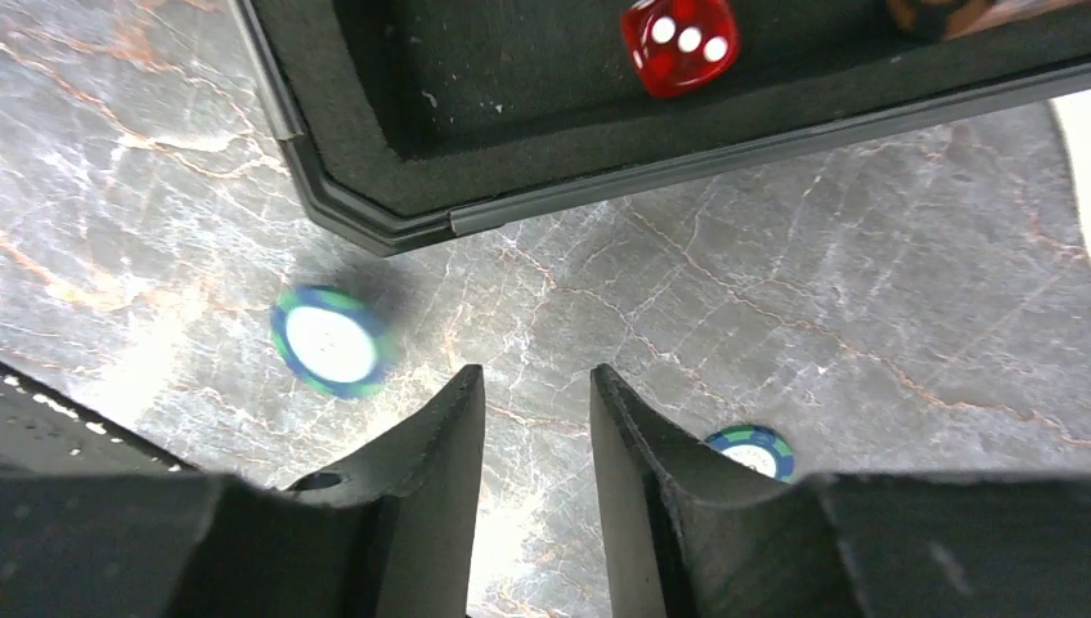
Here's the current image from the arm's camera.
What width must the gripper clear to close on the round teal-and-blue poker chip at (331, 340)? 4.4 cm
Determine the distance from the round teal-and-blue poker chip at (331, 340) to the red die at (679, 32). 15.0 cm
closer one? the red die at (679, 32) / the round teal-and-blue poker chip at (331, 340) the red die
